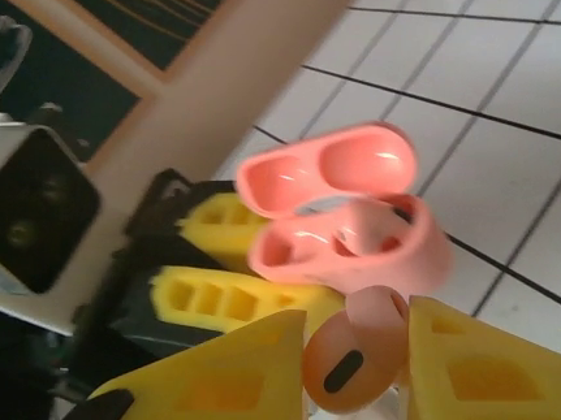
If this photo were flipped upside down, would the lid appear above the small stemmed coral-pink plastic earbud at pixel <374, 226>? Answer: No.
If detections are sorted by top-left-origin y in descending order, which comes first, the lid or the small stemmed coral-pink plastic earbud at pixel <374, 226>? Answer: The small stemmed coral-pink plastic earbud.
